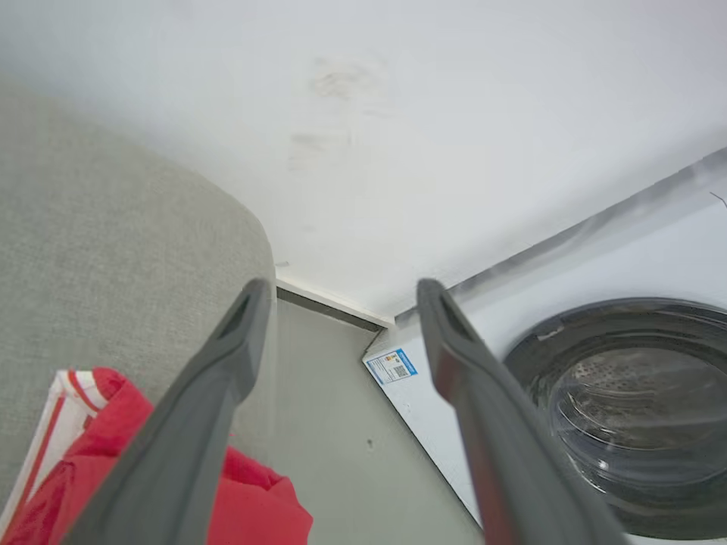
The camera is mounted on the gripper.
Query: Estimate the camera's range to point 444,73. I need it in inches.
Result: 18.3 in
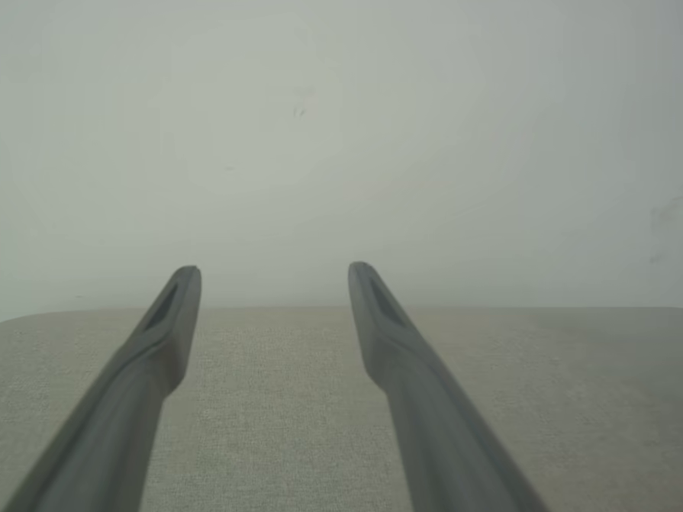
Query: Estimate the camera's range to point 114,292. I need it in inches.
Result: 24.5 in
